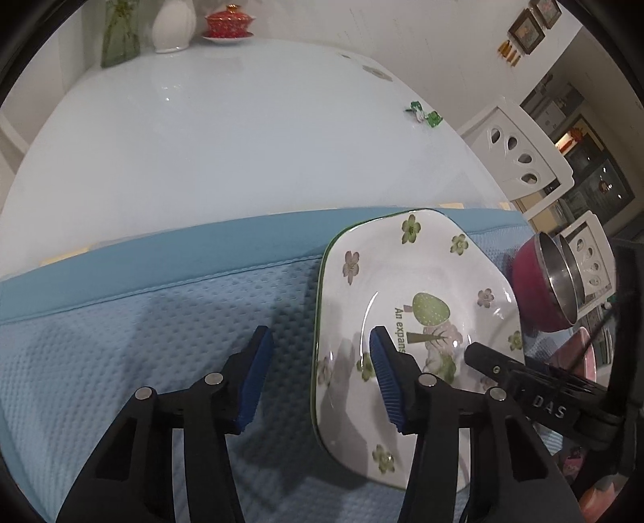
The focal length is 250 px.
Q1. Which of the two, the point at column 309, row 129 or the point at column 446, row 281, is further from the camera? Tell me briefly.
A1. Farther: the point at column 309, row 129

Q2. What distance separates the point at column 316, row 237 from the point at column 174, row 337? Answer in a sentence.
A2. The distance is about 0.106 m.

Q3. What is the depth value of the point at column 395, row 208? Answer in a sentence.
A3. The camera is 0.203 m from the point at column 395, row 208.

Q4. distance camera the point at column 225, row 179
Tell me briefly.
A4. About 0.175 m.

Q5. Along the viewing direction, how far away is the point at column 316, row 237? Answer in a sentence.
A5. It's 0.161 m away.

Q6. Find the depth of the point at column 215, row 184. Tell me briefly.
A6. Around 0.170 m.

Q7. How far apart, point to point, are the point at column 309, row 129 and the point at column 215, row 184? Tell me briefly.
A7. About 0.130 m, straight-line.

